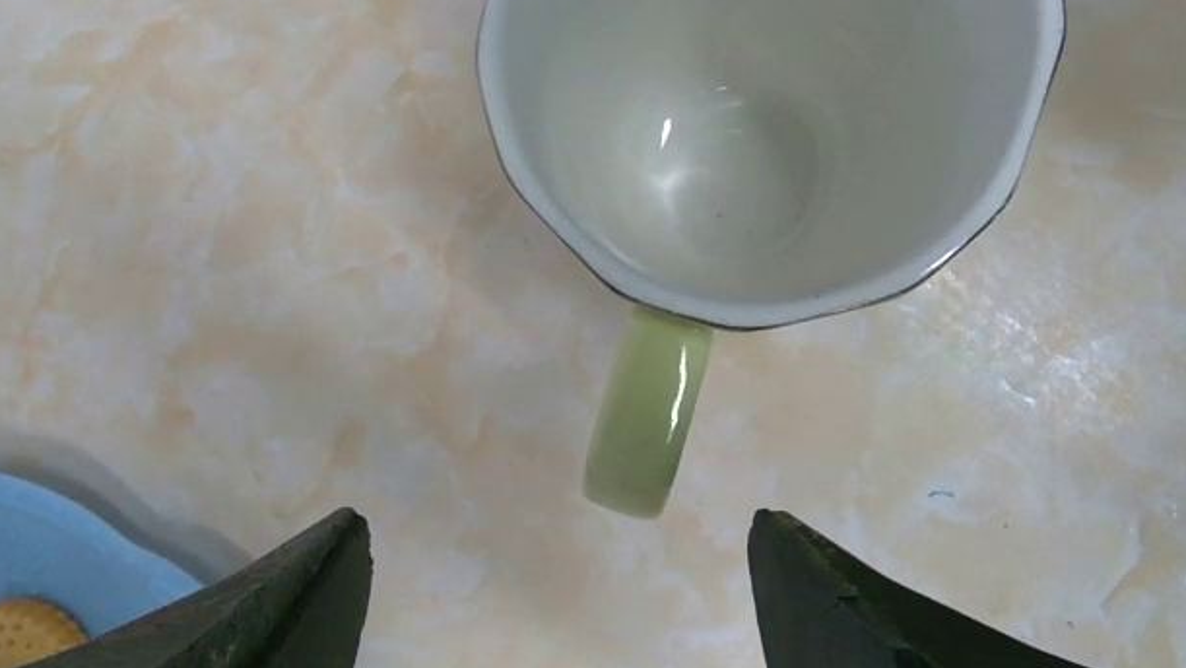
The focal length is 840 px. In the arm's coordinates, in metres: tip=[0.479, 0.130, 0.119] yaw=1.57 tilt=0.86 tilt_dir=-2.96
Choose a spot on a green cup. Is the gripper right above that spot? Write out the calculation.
Green cup: pixel (765, 98)
Where the gripper would land: (636, 472)
Gap right in the picture ≈ 0.035 m
Gap up in the picture ≈ 0.103 m
Picture right, in the arm's axes = (cos(yaw), sin(yaw)) = (cos(1.57), sin(1.57)) = (0.001, 1.000)
Picture up, in the arm's axes = (-sin(yaw), cos(yaw)) = (-1.000, 0.001)
Move = gap right · picture right + gap up · picture up = 0.035 · (0.001, 1.000) + 0.103 · (-1.000, 0.001) = (-0.103, 0.035) m
Target = tip + move = (0.479, 0.130) + (-0.103, 0.035) = (0.376, 0.165) m
Length of the move = √((-0.103)² + 0.035²) = 0.109 m
Lined up (within 0.02 m)? 0.109 ≥ 0.02, so no
